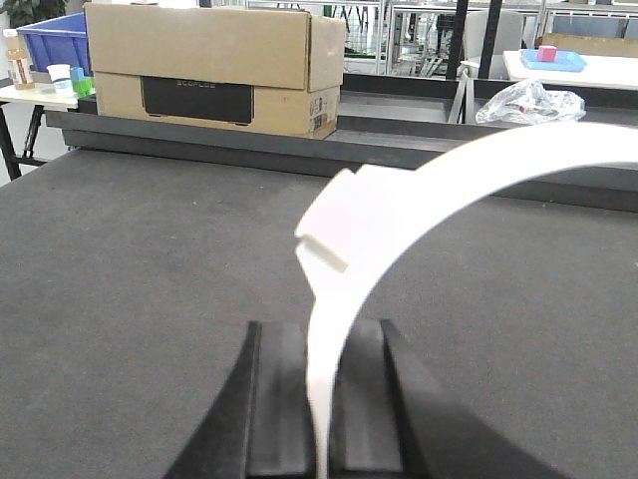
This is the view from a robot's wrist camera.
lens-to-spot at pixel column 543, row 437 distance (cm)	45
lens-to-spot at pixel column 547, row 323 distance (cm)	59
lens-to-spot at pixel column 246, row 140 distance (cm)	95
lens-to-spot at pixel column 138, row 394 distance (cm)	49
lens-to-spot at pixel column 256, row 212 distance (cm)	83
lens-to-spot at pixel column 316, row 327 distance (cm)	9
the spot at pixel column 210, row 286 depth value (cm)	65
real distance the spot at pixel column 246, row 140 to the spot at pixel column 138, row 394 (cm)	56
